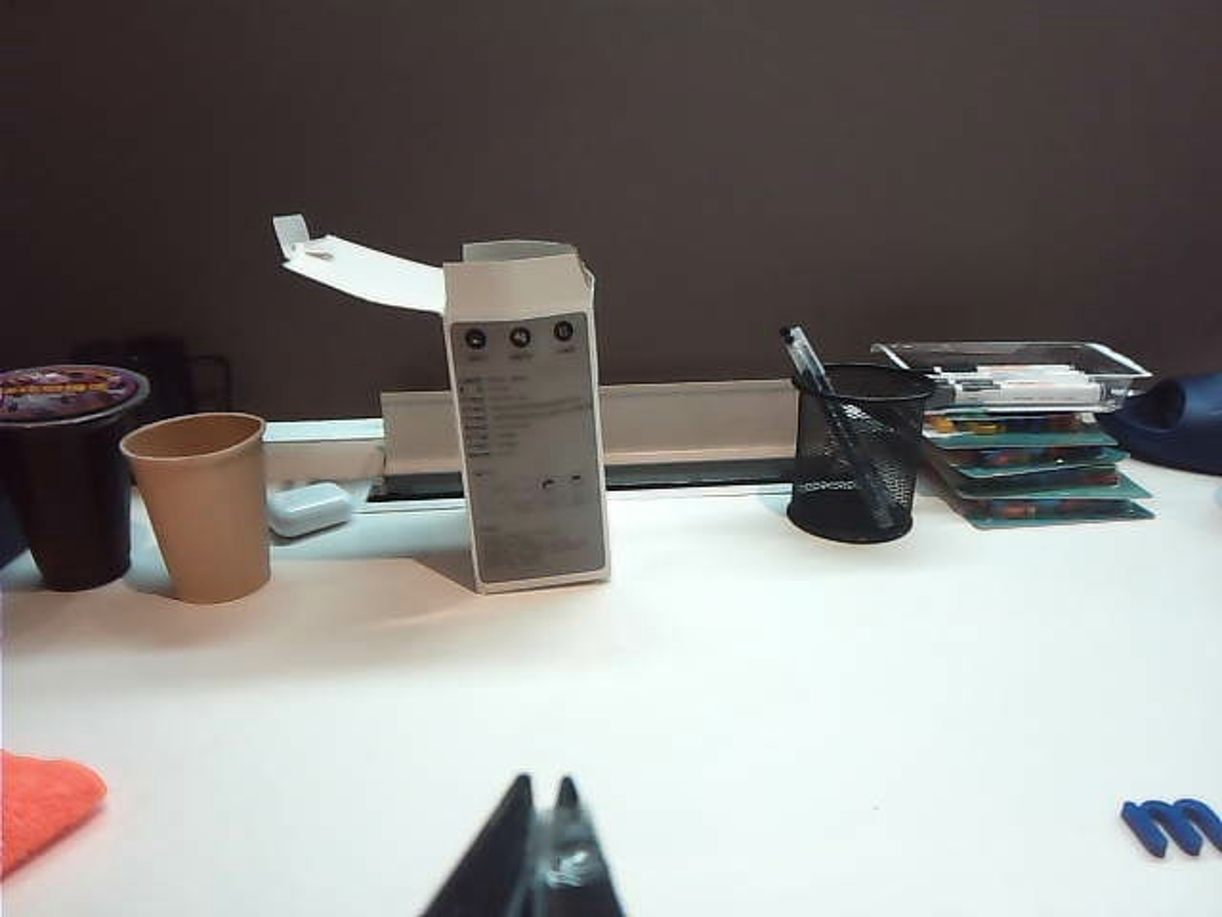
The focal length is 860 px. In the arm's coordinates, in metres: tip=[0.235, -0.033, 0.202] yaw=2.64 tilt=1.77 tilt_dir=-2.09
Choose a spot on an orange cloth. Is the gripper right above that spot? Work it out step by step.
Orange cloth: pixel (52, 797)
Where the gripper would land: below the image
Offset right in the image ≈ -0.217 m
Offset up in the image ≈ 0.198 m
Image right, in the arm's axes = (cos(yaw), sin(yaw)) = (cos(2.64), sin(2.64)) = (-0.877, 0.481)
Image up, in the arm's axes = (-sin(yaw), cos(yaw)) = (-0.481, -0.877)
Move = offset right × image right + offset up × image up = -0.217 × (-0.877, 0.481) + 0.198 × (-0.481, -0.877) = (0.095, -0.278) m
Goal = tip + move = (0.235, -0.033) + (0.095, -0.278) = (0.330, -0.311) m
Length of the move = √(0.095² + (-0.278)²) = 0.294 m
Lined up (within 0.02 m)? 0.294 ≥ 0.02, so no
